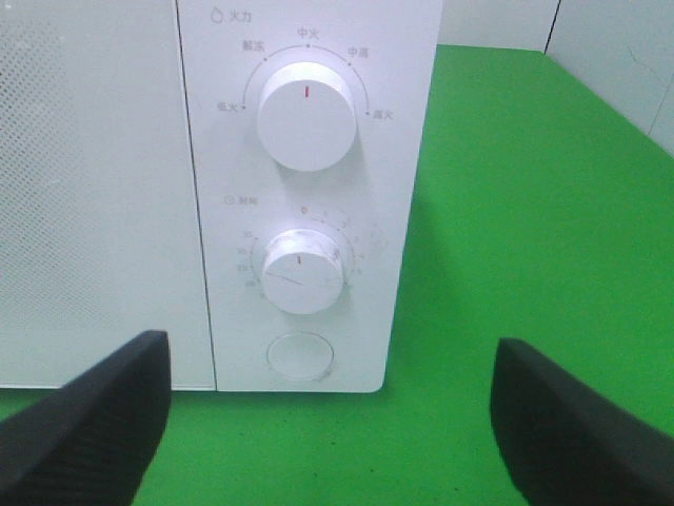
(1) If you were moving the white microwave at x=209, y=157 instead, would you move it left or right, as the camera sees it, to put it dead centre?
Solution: Right.
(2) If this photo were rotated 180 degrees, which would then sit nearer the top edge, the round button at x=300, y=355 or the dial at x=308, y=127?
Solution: The round button.
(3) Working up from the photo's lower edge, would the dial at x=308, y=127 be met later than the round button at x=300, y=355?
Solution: Yes.
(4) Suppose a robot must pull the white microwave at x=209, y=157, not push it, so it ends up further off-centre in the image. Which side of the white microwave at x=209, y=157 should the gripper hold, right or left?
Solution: Left.
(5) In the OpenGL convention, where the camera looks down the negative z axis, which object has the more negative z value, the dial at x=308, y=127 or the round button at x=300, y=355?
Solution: The round button.
